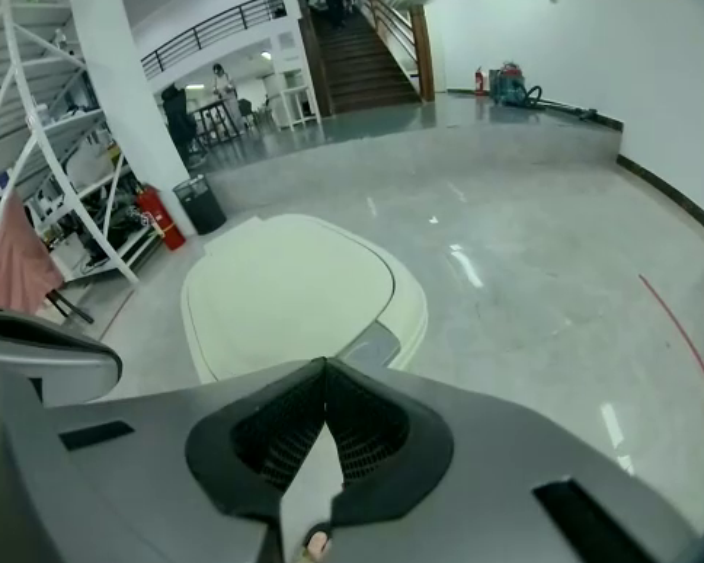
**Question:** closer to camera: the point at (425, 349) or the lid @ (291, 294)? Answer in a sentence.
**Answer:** In this photo, of the point at (425, 349) and the lid @ (291, 294), the one closer to the camera is the lid @ (291, 294).

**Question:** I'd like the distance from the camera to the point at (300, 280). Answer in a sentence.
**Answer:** Relative to the camera, the point at (300, 280) sits at a depth of 20.6 cm.

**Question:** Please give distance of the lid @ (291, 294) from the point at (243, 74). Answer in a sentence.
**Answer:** The straight-line distance between the lid @ (291, 294) and the point at (243, 74) is 802.8 cm.

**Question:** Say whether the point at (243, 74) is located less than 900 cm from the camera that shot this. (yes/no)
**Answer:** Yes

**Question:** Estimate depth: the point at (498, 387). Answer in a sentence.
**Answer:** The point at (498, 387) has a depth from the camera of 44.1 cm.

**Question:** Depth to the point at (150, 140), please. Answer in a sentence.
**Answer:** In this image, the depth of the point at (150, 140) is roughly 80.0 cm.

